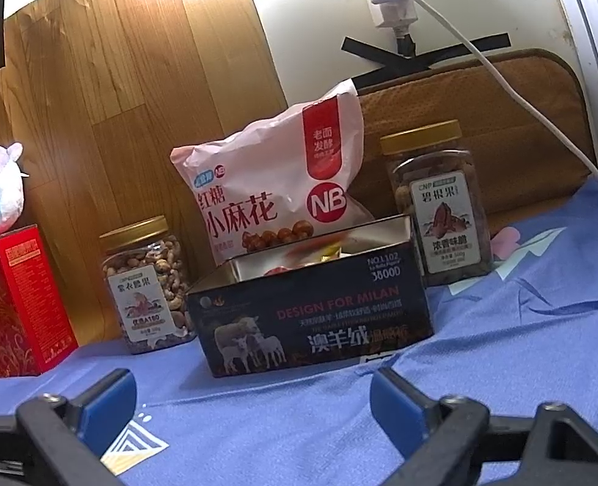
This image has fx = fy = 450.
So how far away from us is the point at 358,0 in this picture?

0.518 m

Identify whichever of the point at 244,269 and the point at 465,376 lies farther from the camera.

The point at 244,269

Estimate, in the real 3D scene, the distance from the point at 219,405 to the point at 244,269.

0.192 m

